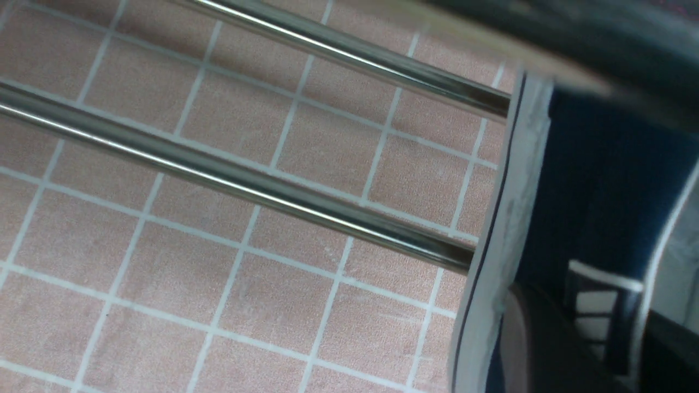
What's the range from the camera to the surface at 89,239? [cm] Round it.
The camera is 23 cm from the surface at 89,239.
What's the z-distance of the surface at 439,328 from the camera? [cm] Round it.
About 24 cm from the camera.
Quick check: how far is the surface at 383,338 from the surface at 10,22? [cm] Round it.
Around 24 cm.
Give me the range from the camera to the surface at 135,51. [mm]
Estimated at 246 mm.
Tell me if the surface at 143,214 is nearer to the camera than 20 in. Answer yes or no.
yes
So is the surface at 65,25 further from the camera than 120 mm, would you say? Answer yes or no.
yes
